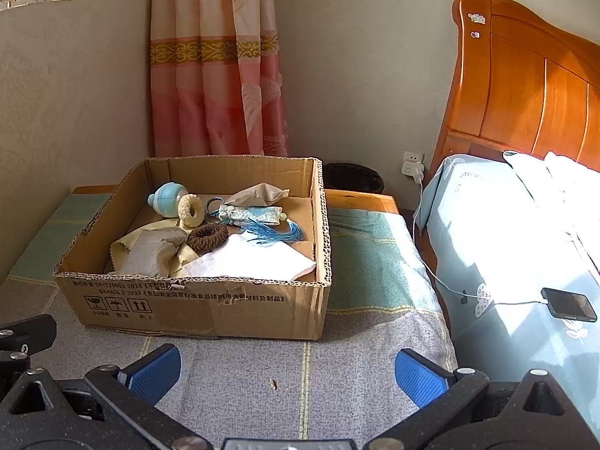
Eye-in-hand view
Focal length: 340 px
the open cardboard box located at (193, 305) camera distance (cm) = 27
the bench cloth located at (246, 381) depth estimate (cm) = 28
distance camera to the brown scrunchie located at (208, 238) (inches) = 14
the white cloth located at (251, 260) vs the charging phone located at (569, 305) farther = charging phone
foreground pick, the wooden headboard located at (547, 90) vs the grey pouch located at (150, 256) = grey pouch
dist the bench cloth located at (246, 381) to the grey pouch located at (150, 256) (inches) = 6
